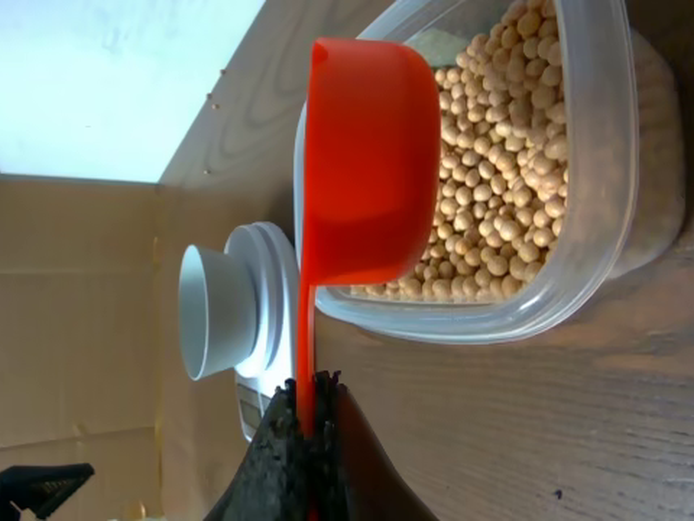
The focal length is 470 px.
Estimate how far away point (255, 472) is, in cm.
6.7
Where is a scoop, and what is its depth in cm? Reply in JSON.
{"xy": [382, 103], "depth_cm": 9.1}
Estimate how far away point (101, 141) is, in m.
0.905
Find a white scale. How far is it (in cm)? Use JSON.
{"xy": [260, 246], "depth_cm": 40.3}
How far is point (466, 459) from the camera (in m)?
0.234
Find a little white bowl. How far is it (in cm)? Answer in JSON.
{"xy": [214, 282], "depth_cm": 37.7}
